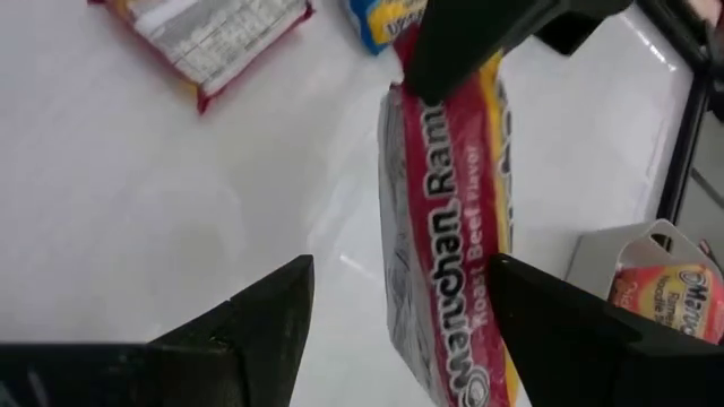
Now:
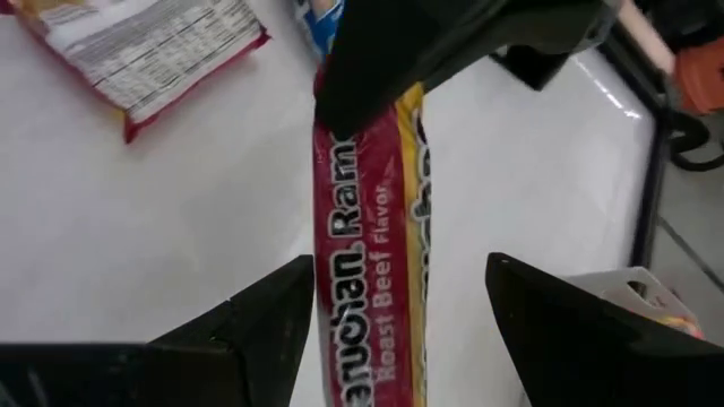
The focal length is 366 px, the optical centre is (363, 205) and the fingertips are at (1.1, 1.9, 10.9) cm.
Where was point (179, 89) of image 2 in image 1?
[241, 64]
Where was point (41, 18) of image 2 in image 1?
[129, 8]
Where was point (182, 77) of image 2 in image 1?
[243, 53]
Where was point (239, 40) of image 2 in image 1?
[288, 15]
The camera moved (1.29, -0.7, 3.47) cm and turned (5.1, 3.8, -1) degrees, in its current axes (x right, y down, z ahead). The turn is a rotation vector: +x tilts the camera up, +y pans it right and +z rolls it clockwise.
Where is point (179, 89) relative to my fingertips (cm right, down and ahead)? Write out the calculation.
In image 1: (241, 64)
Lens distortion: small
Corrected for the turn = (241, 64) rotated by (-5.1, -3.8, 1) degrees = (220, 95)
Parallax in x = 220 − 179 = 41 px
Pixels from centre = 220 − 363 = -143 px
Depth = (focal length × move right − pixels from centre × move ahead) / parallax = (366 × 1.29 − (-143) × 3.47) / 41 = (472.14 − (-496.21)) / 41 = 968.35 / 41 = 23.6 cm
Right of the camera ≈ -12.0 cm
Down from the camera ≈ -7.6 cm
From the fingertips = (right, down, depth) − fingertips = (-12.0, -7.6, 23.6) − (1.1, 1.9, 10.9) = (-13.1, -9.5, 12.7) cm
Is that point where the fingertips would close? no
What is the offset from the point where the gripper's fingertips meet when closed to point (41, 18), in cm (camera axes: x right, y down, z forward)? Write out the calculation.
In image 1: (129, 8)
Lens distortion: small
Corrected for the turn = (129, 8) rotated by (-5.1, -3.8, 1) degrees = (108, 36)
Parallax in x = 108 − 41 = 67 px
Pixels from centre = 108 − 363 = -255 px
Depth = (focal length × move right − pixels from centre × move ahead) / parallax = (366 × 1.29 − (-255) × 3.47) / 67 = (472.14 − (-884.85)) / 67 = 1356.99 / 67 = 20.3 cm
Right of the camera ≈ -18.1 cm
Down from the camera ≈ -10.5 cm
From the fingertips = (right, down, depth) − fingertips = (-18.1, -10.5, 20.3) − (1.1, 1.9, 10.9) = (-19.2, -12.4, 9.4) cm
Is that point where the fingertips would close? no
